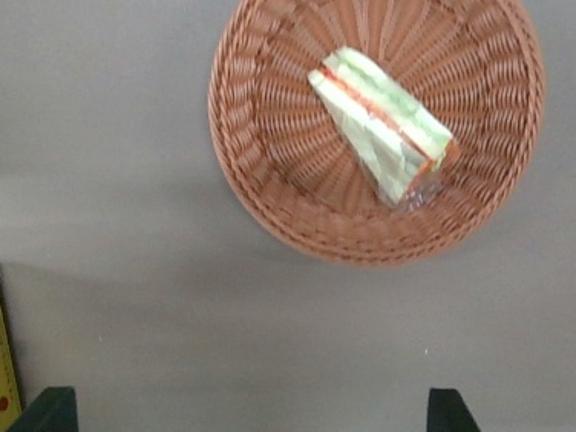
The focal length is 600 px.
What is the current distance between the fingertips and the sandwich located at x=386, y=123? Report lengths in cm. Answer in a sentence.
Right now, the sandwich located at x=386, y=123 is 34.0 cm from the gripper tips.
